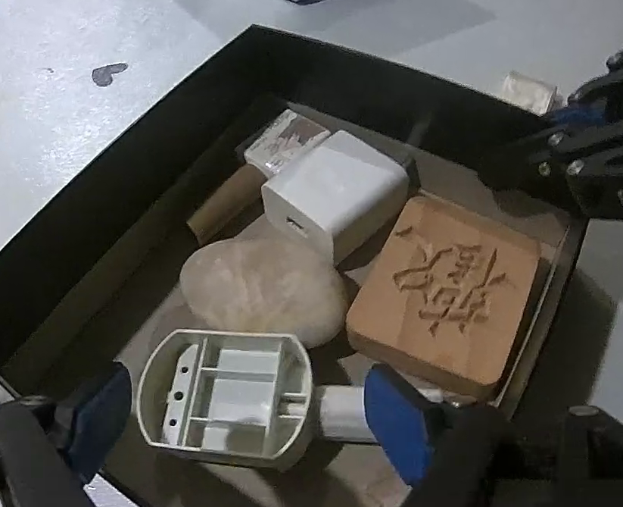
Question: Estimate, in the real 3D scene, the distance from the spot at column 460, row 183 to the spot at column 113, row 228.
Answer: I'd say 15.4 cm.

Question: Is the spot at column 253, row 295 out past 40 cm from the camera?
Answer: no

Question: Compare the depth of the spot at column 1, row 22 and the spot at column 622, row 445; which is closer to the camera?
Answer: The spot at column 622, row 445, it seems.

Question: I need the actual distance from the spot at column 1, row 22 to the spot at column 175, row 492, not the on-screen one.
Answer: It's about 43.9 cm.

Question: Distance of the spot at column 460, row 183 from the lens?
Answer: Approximately 25.0 cm.

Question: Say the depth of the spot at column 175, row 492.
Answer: Close to 19.4 cm.

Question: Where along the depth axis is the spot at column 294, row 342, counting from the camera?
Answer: Around 20.2 cm.

